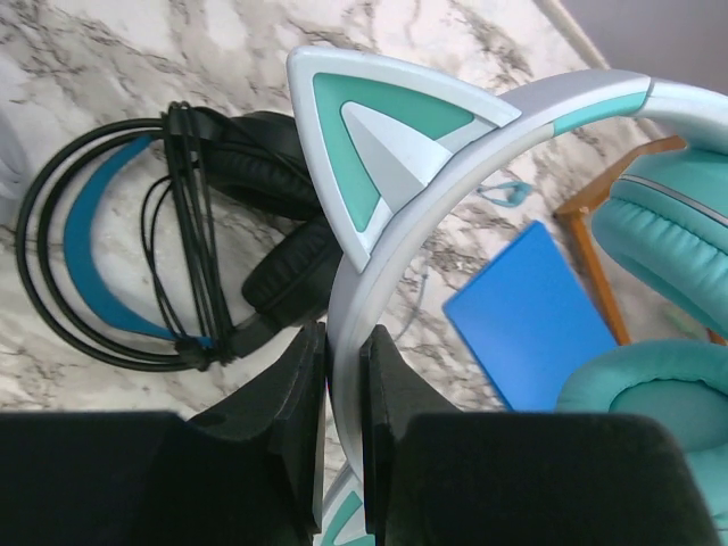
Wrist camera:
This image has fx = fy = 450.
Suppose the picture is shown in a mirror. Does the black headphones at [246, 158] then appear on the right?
yes
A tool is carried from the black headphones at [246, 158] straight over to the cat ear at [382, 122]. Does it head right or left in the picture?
right
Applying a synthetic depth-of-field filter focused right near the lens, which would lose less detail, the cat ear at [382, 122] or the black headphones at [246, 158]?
the cat ear
